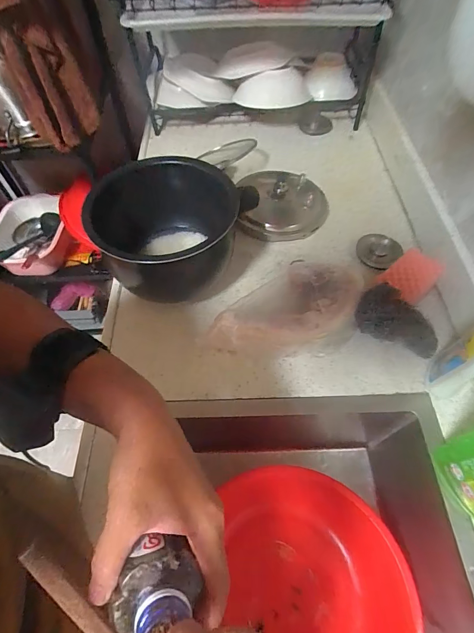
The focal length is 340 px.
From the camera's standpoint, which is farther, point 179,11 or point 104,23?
point 104,23

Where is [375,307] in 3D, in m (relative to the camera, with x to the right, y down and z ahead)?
(0.213, -0.014, 0.529)

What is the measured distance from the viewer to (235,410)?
1.621 ft

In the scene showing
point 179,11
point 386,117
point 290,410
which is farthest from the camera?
point 386,117

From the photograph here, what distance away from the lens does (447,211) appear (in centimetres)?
59.9

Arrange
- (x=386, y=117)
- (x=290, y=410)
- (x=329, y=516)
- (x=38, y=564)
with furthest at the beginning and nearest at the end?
1. (x=386, y=117)
2. (x=329, y=516)
3. (x=290, y=410)
4. (x=38, y=564)

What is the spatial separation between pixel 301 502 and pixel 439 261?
1.583 feet

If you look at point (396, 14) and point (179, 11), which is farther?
point (396, 14)

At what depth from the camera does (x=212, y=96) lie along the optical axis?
0.849 metres

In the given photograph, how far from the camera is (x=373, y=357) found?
54.6cm

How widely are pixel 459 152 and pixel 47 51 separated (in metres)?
0.712

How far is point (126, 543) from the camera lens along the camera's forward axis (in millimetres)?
201

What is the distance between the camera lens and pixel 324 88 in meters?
0.879

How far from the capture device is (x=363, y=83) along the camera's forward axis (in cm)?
87.9

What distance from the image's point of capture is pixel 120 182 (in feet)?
2.058

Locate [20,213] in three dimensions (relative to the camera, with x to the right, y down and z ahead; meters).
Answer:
(-0.754, -0.356, 1.165)

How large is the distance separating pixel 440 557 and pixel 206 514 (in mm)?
633

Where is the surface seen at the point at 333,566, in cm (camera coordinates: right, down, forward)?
(15.6, 40.4, 54.1)

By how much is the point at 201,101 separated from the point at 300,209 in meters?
0.411

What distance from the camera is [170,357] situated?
546mm

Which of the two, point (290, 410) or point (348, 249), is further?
point (348, 249)

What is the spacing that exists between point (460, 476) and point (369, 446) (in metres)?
0.231

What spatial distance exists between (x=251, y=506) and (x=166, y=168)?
612mm
